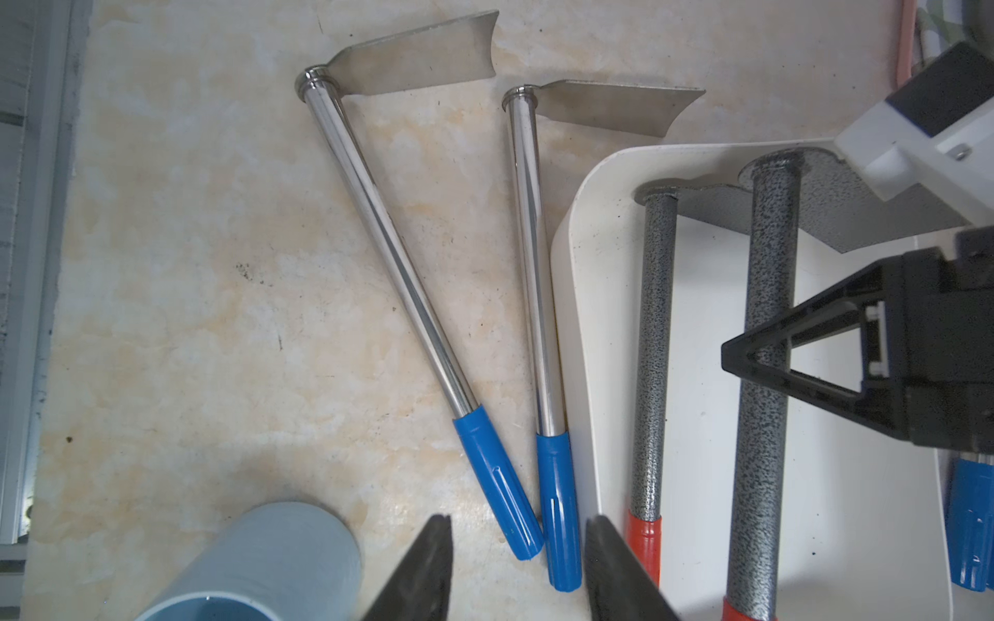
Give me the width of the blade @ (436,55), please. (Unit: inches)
1.6 in or so.
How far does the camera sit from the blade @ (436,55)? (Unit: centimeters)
About 24.0 cm from the camera.
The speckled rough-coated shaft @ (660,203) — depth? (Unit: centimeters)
Roughly 24.4 cm from the viewpoint.
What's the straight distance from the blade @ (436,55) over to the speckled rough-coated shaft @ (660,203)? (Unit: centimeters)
That's roughly 18.3 cm.
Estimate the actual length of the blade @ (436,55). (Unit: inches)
It measures roughly 4.3 in.
